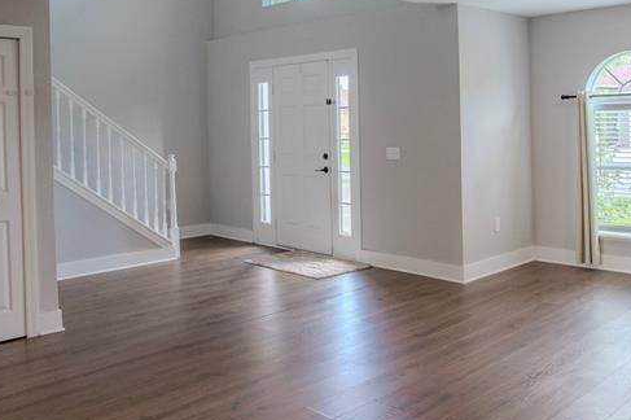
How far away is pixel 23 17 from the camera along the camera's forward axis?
15.1ft

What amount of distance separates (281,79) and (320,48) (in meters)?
0.73

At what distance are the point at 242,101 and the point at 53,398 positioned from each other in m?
4.92

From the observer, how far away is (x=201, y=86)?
859cm

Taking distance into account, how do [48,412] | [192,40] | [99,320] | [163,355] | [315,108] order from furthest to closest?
1. [192,40]
2. [315,108]
3. [99,320]
4. [163,355]
5. [48,412]

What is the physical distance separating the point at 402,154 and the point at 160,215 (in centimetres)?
281

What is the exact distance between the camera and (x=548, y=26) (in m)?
6.25

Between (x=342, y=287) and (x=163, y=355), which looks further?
(x=342, y=287)

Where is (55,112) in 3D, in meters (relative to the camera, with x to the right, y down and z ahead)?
(-2.54, -0.98, 6.63)

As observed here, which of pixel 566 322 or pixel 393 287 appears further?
pixel 393 287

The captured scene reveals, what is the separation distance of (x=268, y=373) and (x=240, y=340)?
653mm

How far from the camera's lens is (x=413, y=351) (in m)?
4.25

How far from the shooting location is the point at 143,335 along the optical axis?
479 cm

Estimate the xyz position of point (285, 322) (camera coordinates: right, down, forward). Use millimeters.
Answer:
(-204, 789, 4973)

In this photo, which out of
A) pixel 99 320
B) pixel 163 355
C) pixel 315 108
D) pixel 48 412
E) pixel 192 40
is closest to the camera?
pixel 48 412

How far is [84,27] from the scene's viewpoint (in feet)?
25.0

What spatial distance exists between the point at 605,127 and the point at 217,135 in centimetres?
468

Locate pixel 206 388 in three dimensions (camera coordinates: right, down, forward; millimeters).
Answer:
(-584, 953, 3832)

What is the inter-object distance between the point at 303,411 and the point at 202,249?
4586 millimetres

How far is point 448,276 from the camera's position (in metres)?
5.99

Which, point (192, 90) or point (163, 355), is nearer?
point (163, 355)

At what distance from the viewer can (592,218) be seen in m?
6.11

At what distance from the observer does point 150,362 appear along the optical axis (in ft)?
14.0
